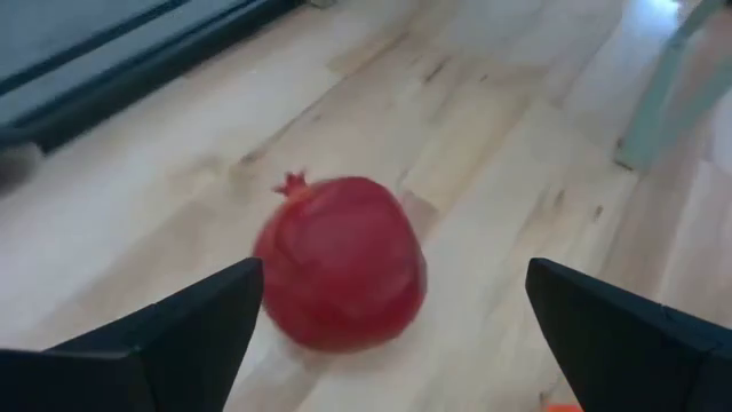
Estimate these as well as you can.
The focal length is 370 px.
The red pomegranate located at (341, 262) on the left side of the tool?
Answer: yes
What's the distance from my viewpoint to the red pomegranate located at (341, 262)? Tell me briefly.
Answer: Somewhere near 168 mm.
